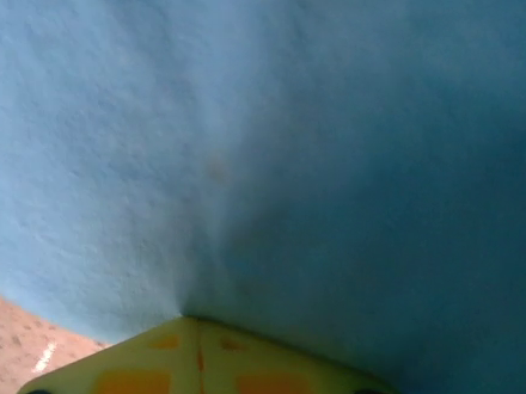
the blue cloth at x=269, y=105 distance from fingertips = 2.1 inches
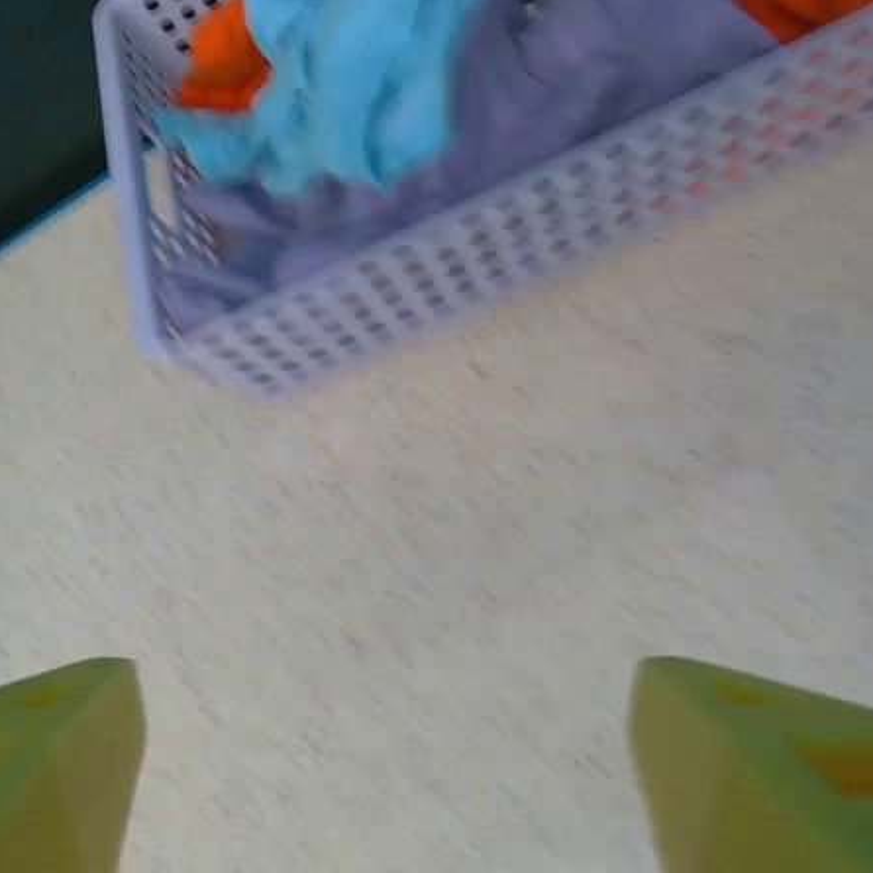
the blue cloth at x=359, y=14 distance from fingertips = 10.4 inches
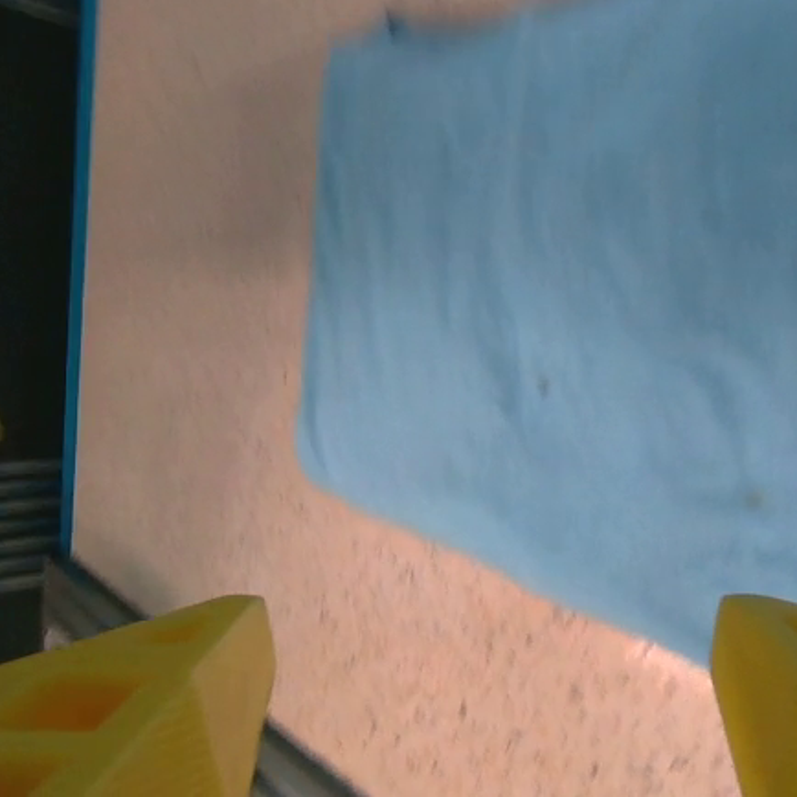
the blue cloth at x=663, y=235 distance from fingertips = 5.8 inches
